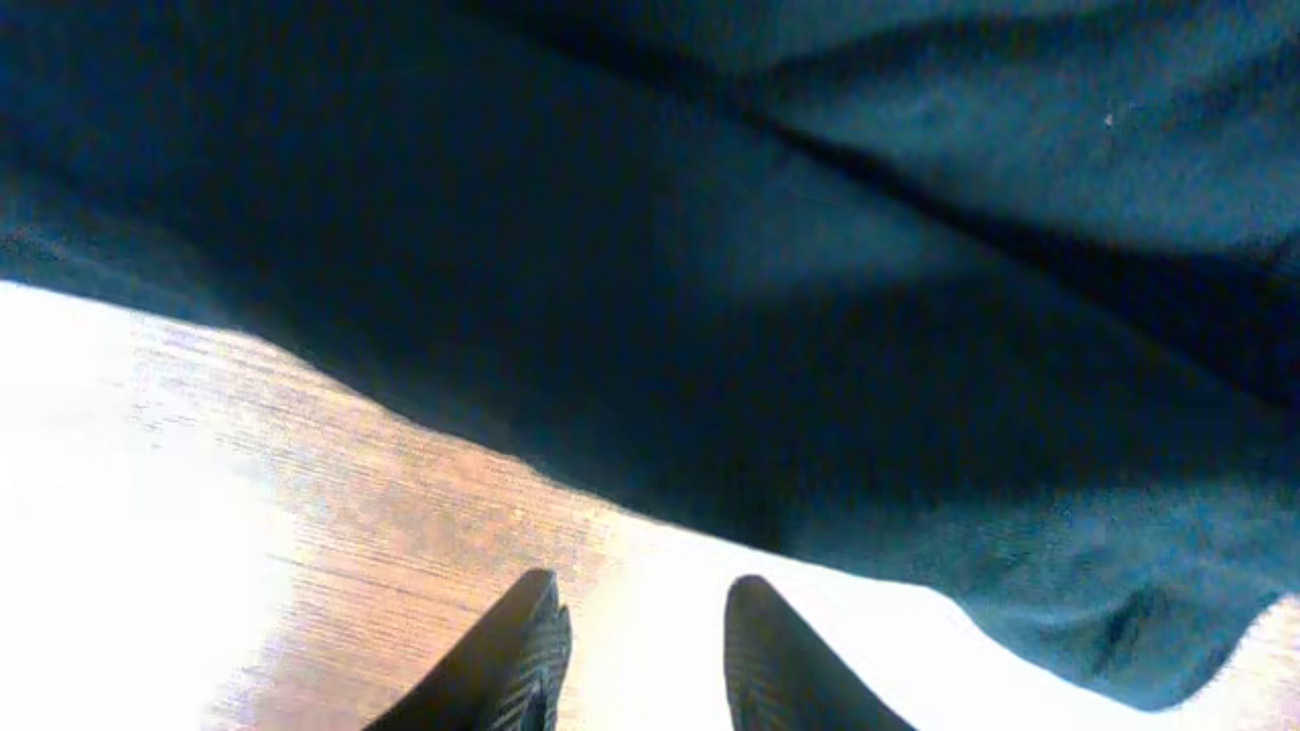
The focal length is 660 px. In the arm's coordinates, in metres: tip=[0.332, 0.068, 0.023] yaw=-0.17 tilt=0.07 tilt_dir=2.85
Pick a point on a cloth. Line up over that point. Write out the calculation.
Cloth: pixel (809, 262)
Spot straight below the gripper: (655, 486)
Offset right in the picture ≈ 0.024 m
Offset up in the picture ≈ 0.042 m
Picture right, in the arm's axes = (cos(yaw), sin(yaw)) = (cos(-0.17), sin(-0.17)) = (0.986, -0.169)
Picture up, in the arm's axes = (-sin(yaw), cos(yaw)) = (0.169, 0.986)
Move = offset right × picture right + offset up × picture up = 0.024 × (0.986, -0.169) + 0.042 × (0.169, 0.986) = (0.031, 0.037) m
Goal = tip + move = (0.332, 0.068) + (0.031, 0.037) = (0.363, 0.105) m
Distance to move = √(0.031² + 0.037²) = 0.048 m
Lined up already (within 0.02 m)? 0.048 ≥ 0.02, so no
